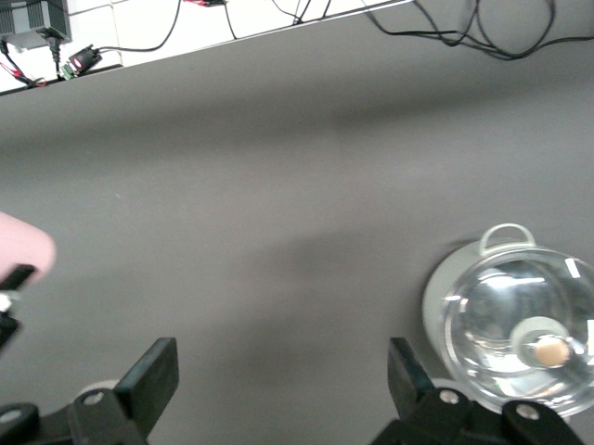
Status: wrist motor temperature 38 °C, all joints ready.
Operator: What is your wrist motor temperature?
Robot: 38 °C
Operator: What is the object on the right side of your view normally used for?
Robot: It is normally used for cooking food.
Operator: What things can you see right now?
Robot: A white pot with a clear lid, black cables, electronic equipment, a pink object and black gripper jaws.
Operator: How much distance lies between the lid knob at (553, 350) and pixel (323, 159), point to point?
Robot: They're about 17.3 inches apart.
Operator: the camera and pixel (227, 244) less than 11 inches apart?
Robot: no
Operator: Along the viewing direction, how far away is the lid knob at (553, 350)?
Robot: Somewhere near 16.9 inches.
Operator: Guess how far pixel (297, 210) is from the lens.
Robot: Close to 26.2 inches.
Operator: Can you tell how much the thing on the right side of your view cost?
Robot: No, I can't tell its price.
